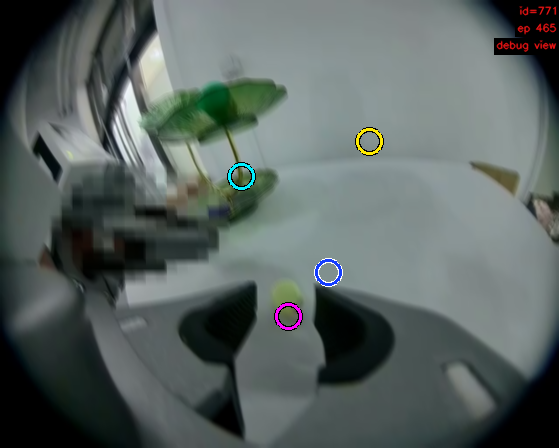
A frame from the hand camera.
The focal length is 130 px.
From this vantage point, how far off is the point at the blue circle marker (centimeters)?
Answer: 12.5
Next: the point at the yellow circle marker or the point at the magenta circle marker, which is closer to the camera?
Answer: point at the magenta circle marker
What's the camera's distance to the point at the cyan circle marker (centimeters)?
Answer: 22.8
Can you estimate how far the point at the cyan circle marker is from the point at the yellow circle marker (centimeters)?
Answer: 51.9
